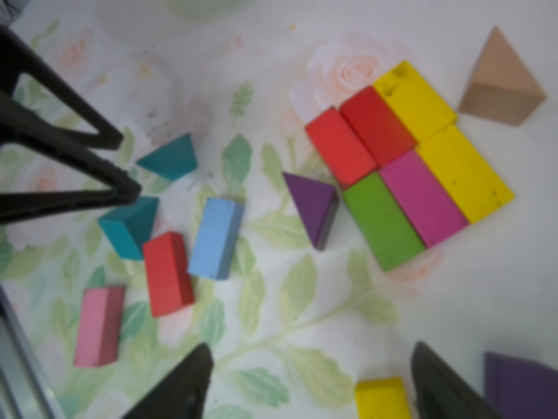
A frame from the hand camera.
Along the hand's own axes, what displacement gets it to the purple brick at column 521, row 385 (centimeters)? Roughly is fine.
right 11 cm / down 4 cm / forward 1 cm
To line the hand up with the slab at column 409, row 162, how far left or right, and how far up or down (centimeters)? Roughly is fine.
right 7 cm / up 5 cm
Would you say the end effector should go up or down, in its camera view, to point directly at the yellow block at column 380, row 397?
down
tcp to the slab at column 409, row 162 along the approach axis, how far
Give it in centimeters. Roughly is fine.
10 cm
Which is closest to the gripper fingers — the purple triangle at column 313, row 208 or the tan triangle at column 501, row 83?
the purple triangle
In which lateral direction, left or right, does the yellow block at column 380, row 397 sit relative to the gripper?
right
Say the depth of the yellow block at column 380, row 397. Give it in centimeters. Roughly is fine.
14 cm
